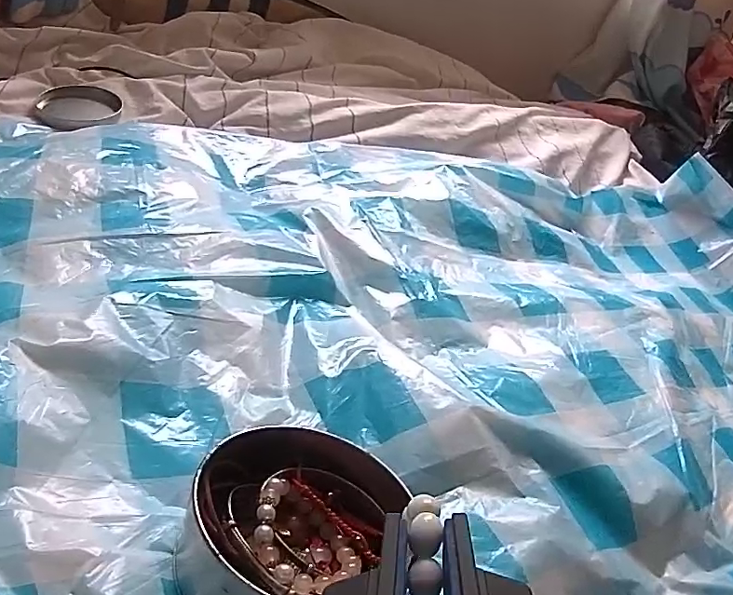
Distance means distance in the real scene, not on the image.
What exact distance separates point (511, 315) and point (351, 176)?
230 mm

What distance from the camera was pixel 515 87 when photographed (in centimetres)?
126.9

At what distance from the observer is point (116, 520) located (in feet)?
0.696

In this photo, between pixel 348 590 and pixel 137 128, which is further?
pixel 137 128

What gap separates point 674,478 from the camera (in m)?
0.339

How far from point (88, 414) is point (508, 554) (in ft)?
0.716

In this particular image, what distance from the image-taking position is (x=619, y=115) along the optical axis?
113.0cm

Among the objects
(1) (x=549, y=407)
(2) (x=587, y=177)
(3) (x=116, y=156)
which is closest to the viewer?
(1) (x=549, y=407)

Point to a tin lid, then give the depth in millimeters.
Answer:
(78, 104), 556 millimeters

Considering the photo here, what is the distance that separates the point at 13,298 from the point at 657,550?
0.431 m

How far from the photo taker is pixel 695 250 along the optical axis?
79.6 centimetres

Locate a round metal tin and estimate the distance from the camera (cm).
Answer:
[220, 589], 17.6 cm

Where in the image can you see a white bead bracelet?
(426, 540)

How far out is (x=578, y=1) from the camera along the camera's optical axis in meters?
1.172

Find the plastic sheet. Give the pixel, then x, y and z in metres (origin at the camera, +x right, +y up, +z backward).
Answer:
[47,302], at (-0.185, 0.004, -0.297)

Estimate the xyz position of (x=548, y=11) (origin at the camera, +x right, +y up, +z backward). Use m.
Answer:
(0.397, 0.678, -1.171)

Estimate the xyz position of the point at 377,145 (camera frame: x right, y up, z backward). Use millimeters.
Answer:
(12, 188, -696)

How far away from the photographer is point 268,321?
36.6 centimetres

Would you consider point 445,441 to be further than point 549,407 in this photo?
No

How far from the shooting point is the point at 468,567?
0.307 ft

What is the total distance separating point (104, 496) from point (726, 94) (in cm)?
121.7
